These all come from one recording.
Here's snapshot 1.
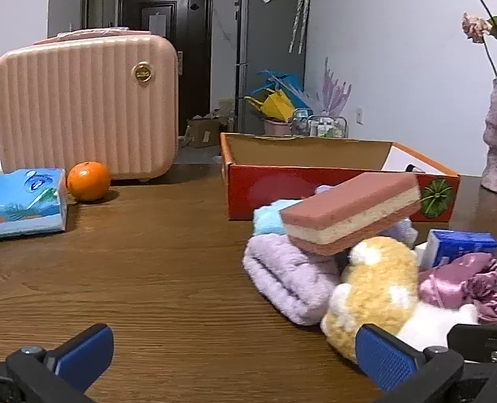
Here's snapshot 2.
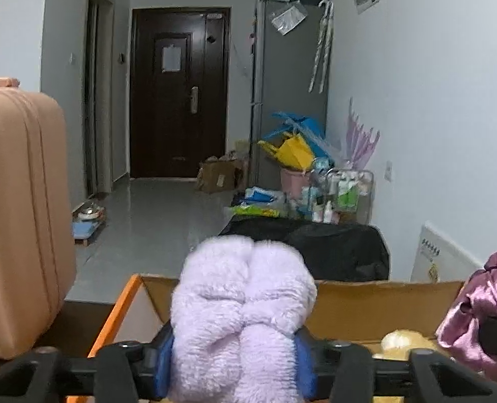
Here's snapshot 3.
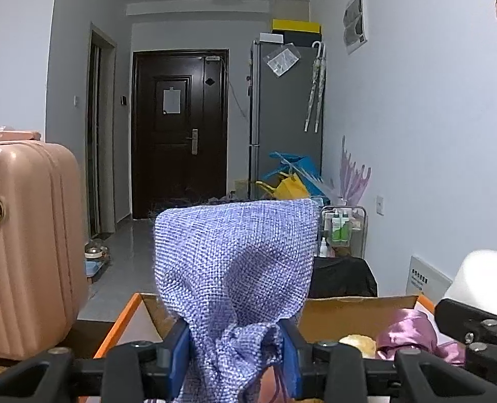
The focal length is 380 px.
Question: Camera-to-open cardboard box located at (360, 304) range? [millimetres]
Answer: 402

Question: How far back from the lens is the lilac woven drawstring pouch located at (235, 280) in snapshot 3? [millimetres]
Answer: 154

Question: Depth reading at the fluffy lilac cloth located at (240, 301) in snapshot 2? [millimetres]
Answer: 140

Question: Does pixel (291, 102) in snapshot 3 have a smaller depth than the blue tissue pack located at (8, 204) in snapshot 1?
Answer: No.

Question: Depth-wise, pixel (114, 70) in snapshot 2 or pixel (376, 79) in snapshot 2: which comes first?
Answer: pixel (376, 79) in snapshot 2

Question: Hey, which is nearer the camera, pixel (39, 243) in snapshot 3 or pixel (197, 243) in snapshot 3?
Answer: pixel (197, 243) in snapshot 3

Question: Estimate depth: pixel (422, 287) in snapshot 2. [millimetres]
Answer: 335

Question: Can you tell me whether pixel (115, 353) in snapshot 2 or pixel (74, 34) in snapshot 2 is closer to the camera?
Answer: pixel (115, 353) in snapshot 2

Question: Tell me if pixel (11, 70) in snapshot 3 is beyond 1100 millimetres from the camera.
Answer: Yes.

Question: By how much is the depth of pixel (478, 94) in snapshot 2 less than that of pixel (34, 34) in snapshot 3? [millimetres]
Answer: 1213

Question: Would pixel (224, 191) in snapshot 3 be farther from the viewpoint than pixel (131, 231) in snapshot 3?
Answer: Yes.

